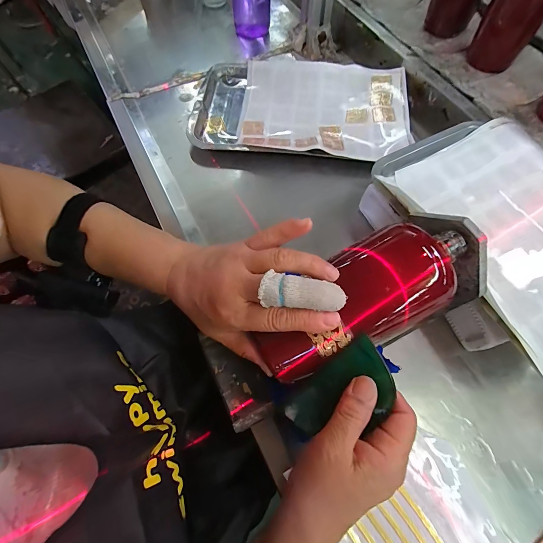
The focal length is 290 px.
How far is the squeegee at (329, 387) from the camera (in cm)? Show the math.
Endpoints: (295, 427), (385, 361)
Actual span: about 8.8 cm
Apparent span = sqrt((385 - 295)^2 + (427 - 361)^2) = 112 px
Depth = focal length * actual span / apparent span = 290 * 8.8 / 112 = 22.8 cm
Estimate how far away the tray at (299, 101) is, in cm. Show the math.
Endpoints: (194, 101), (410, 117)
Actual span: about 36.0 cm
Apparent span = sqrt((410 - 194)^2 + (117 - 101)^2) = 217 px
Depth = focal length * actual span / apparent span = 290 * 36.0 / 217 = 48.1 cm
